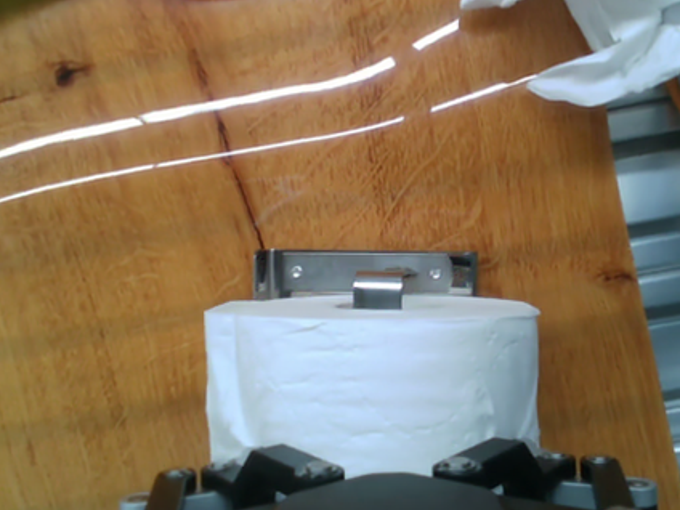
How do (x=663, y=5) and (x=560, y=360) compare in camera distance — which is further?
(x=560, y=360)

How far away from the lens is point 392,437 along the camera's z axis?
22.3 centimetres

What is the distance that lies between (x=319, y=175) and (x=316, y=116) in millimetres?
28

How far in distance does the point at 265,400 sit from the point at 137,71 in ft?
0.61

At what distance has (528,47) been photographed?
1.090 feet

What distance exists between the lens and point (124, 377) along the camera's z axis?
0.35 m

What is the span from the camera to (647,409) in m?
0.33

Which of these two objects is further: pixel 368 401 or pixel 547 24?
pixel 547 24

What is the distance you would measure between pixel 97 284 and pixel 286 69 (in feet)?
0.44

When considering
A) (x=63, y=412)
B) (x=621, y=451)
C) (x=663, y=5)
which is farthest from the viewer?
(x=63, y=412)

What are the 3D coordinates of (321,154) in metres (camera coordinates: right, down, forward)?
(-0.009, -0.047, 0.341)

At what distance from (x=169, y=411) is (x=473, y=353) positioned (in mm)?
175

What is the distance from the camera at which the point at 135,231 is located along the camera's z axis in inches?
13.69

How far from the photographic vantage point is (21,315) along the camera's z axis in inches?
13.85

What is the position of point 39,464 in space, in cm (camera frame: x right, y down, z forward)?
(-13.8, 9.7, 35.1)

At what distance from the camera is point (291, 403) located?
23.2 cm

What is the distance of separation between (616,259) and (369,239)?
11.6 centimetres

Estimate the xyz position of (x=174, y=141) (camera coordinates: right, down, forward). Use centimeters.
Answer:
(-7.7, -5.3, 34.6)

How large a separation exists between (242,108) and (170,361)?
0.12m

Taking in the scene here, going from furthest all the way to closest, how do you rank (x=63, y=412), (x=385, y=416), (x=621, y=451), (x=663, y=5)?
(x=63, y=412)
(x=621, y=451)
(x=663, y=5)
(x=385, y=416)

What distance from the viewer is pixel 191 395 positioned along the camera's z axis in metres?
0.34

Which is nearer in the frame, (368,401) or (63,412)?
(368,401)

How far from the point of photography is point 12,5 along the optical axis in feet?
1.16
